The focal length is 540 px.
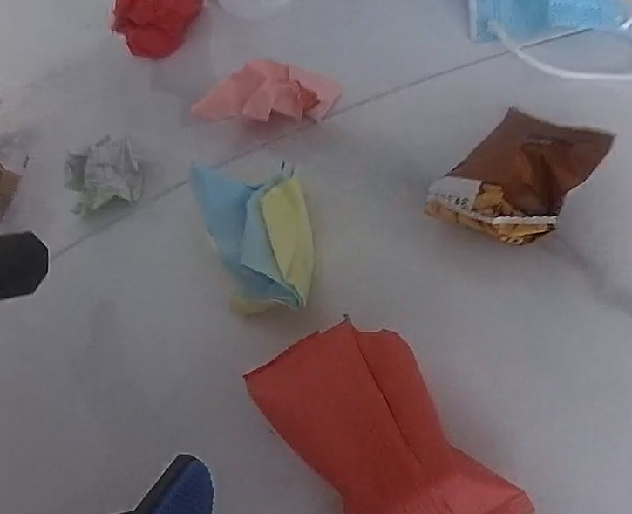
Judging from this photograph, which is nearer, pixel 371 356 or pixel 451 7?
pixel 371 356

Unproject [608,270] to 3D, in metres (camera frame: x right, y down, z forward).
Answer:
(0.096, 0.003, 0.160)

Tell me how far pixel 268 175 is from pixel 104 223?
8.8 cm

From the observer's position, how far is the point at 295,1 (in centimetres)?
28.8

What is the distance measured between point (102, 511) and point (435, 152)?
0.190 metres

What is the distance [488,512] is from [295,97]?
0.173 m

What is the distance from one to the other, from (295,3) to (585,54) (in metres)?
0.163

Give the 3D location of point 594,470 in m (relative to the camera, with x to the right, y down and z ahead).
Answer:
(0.080, 0.062, 0.133)

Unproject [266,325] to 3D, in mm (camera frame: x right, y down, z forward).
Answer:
(-18, 24, 191)

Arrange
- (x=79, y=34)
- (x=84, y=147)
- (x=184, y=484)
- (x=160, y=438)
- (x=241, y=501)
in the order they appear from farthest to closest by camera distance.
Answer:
(x=79, y=34)
(x=84, y=147)
(x=160, y=438)
(x=241, y=501)
(x=184, y=484)

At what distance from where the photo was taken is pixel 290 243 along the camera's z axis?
0.183 m

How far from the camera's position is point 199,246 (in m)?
0.219

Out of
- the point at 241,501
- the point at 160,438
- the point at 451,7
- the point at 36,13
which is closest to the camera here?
the point at 241,501

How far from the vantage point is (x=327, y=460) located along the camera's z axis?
0.468ft

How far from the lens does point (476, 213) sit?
6.48 inches

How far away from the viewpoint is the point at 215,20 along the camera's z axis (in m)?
0.305

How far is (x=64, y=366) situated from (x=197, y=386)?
0.074 meters

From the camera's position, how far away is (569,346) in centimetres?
15.3

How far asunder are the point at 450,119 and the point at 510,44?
0.178ft

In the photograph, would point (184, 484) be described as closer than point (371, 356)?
Yes

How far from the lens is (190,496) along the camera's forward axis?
0.101 metres

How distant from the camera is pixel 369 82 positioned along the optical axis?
23.5 centimetres
